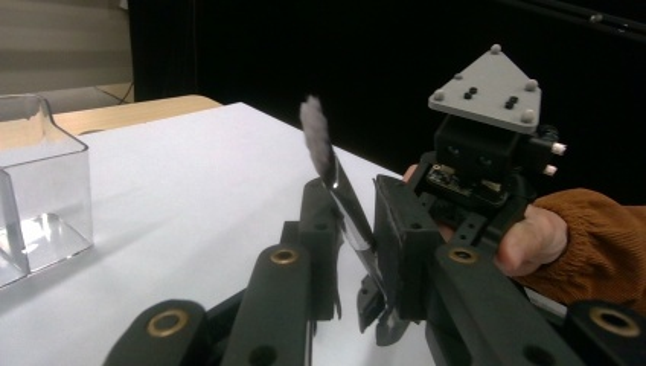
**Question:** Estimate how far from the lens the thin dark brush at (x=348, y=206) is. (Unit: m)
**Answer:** The thin dark brush at (x=348, y=206) sits about 0.087 m away.

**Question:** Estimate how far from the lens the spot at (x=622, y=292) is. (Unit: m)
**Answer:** The spot at (x=622, y=292) sits about 0.257 m away.

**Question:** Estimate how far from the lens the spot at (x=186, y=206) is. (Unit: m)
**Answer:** The spot at (x=186, y=206) sits about 0.323 m away.

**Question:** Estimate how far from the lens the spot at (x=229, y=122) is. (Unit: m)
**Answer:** The spot at (x=229, y=122) sits about 0.523 m away.

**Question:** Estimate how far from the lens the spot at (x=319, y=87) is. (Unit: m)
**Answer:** The spot at (x=319, y=87) sits about 1.086 m away.

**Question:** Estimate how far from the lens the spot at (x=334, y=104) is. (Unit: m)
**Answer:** The spot at (x=334, y=104) sits about 1.072 m away.

